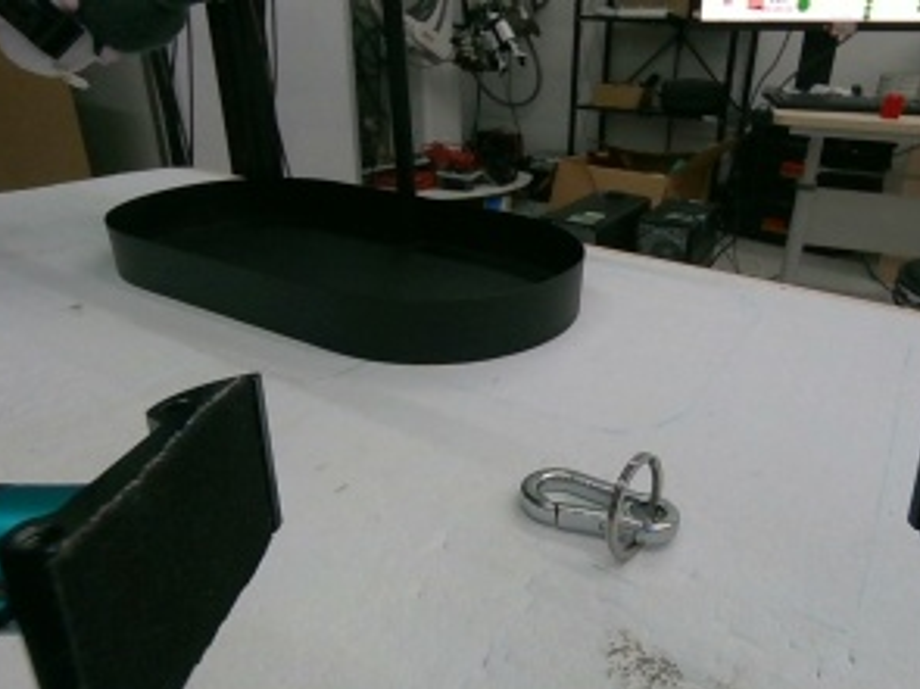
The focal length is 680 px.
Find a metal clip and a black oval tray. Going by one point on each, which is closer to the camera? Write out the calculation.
Metal clip: pixel (625, 515), depth: about 19.7 cm
Black oval tray: pixel (397, 279), depth: about 38.6 cm
Compare the depths: 19.7 < 38.6
Answer: metal clip
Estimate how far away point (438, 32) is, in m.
2.74
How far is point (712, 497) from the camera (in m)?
0.21
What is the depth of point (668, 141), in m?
3.12
